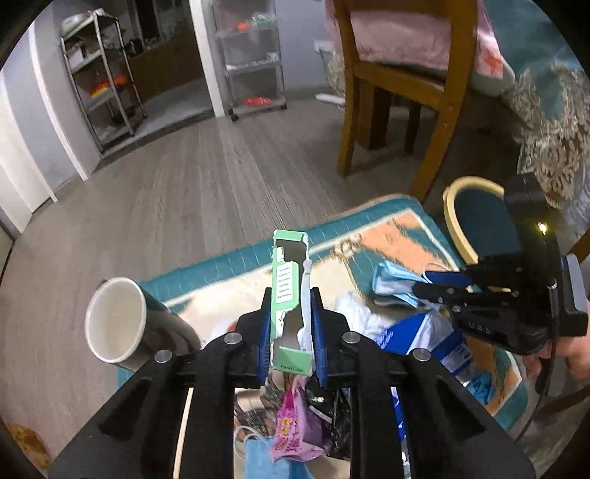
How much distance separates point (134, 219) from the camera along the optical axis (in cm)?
73.7

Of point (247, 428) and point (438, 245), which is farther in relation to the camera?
point (438, 245)

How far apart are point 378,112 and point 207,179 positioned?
0.713 meters

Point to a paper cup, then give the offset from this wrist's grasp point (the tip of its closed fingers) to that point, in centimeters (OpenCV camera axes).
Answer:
(122,321), offset (-16.3, 4.2, 3.2)

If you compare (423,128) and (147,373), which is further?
(423,128)

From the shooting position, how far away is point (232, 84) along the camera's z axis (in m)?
1.137

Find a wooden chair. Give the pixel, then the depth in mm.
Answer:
(398, 92), 383 mm

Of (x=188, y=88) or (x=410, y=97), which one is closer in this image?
(x=410, y=97)

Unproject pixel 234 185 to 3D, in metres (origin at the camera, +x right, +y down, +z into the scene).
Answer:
(-0.210, -0.201, 0.785)

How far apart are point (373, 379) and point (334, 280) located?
0.216 metres

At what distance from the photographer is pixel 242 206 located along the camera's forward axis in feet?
2.330

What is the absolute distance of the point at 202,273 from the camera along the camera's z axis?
0.285 metres

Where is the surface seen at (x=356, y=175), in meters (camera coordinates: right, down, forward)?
(0.228, -0.237, 0.768)

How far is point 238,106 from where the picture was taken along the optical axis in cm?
118.2

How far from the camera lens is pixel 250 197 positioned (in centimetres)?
73.5

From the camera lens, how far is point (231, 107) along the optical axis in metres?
1.181

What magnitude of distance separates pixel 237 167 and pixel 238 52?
84.4cm

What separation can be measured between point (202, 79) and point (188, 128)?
189.3 centimetres

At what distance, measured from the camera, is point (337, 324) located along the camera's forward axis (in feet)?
0.307

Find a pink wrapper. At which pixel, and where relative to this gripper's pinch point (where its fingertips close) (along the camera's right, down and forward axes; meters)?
(291, 424), offset (0.000, 0.121, 0.017)
